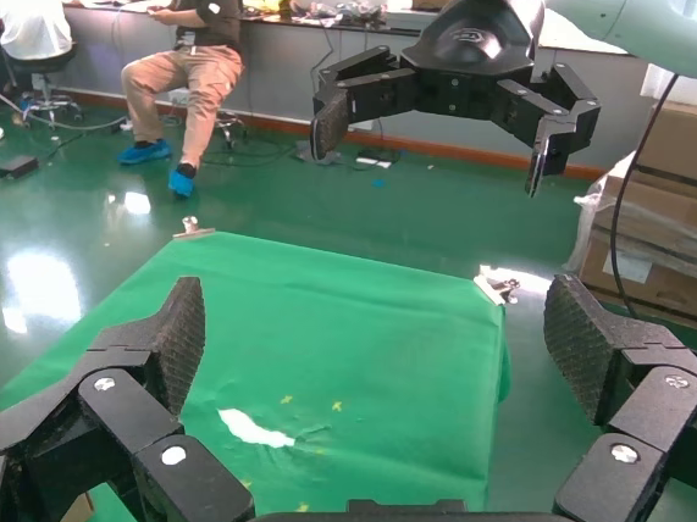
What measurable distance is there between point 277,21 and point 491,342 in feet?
9.455

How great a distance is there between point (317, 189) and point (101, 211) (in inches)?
43.81

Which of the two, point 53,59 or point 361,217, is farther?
point 53,59

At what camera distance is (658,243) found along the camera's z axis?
1867 millimetres

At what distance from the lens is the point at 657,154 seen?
5.797 ft

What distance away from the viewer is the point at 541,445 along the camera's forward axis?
5.170 feet

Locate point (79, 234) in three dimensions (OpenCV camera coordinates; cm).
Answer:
(-125.5, -12.2, 245.9)

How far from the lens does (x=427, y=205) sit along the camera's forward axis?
281.8 cm

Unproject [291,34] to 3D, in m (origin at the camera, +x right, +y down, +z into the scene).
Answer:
(-0.351, -1.381, 3.233)

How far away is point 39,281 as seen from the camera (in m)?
2.159

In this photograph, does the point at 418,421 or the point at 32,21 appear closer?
the point at 418,421

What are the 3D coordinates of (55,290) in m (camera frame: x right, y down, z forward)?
(-1.181, 0.121, 2.116)

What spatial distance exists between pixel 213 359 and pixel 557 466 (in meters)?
1.219

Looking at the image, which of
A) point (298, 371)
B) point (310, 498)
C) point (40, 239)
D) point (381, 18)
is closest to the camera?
point (310, 498)

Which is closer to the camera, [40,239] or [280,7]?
[40,239]

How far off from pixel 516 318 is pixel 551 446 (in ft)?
1.926

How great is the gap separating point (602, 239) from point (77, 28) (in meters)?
3.706

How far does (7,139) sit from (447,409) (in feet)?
12.032

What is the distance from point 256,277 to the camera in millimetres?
858

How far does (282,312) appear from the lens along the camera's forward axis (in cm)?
78.8

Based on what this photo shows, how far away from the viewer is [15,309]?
2.012m

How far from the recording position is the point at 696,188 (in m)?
1.755

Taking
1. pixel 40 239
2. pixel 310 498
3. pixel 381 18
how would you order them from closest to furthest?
pixel 310 498 < pixel 40 239 < pixel 381 18
